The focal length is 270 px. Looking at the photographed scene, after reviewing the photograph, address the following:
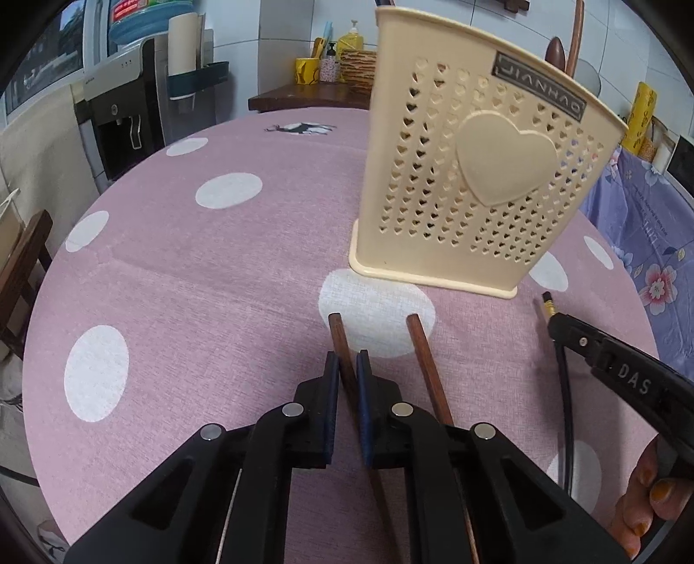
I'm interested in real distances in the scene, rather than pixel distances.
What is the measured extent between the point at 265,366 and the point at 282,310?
0.036 meters

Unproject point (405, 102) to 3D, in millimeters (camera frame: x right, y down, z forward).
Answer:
(24, -77, 87)

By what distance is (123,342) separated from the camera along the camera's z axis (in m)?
0.122

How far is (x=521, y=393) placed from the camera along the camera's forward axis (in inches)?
5.11

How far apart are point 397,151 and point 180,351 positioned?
15.4 centimetres

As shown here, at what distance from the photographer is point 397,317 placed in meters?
0.156

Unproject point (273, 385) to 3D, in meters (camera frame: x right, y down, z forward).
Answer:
(-0.037, 0.048, 0.124)

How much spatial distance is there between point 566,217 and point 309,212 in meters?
0.191

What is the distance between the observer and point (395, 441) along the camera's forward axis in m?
0.067

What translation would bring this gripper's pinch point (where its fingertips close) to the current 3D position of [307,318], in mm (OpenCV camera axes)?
(-23, -19, 20)

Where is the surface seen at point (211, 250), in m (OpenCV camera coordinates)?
(-0.101, -0.029, 0.176)

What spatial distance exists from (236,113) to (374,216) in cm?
79.9

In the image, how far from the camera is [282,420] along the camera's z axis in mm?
70

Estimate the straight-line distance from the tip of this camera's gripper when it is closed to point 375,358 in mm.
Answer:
17

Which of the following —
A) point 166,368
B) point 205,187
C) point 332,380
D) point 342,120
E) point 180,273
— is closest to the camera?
point 332,380

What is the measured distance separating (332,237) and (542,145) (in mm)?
153

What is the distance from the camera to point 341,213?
215 mm

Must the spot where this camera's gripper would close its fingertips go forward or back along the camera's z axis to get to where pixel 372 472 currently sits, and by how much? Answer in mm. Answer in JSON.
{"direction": "back", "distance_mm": 29}

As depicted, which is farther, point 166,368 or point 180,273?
point 180,273

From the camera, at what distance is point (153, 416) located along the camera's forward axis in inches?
3.98

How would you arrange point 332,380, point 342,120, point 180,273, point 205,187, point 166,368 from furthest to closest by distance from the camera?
point 342,120 > point 205,187 > point 180,273 > point 166,368 > point 332,380

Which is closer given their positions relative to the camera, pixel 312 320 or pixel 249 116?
pixel 312 320

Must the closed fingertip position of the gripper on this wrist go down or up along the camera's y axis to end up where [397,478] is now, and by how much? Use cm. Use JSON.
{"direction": "down", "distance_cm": 5.2}

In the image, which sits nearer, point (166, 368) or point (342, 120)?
point (166, 368)

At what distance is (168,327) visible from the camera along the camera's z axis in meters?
0.135

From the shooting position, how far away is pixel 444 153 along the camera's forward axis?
10.3cm

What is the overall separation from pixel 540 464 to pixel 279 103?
2.610 ft
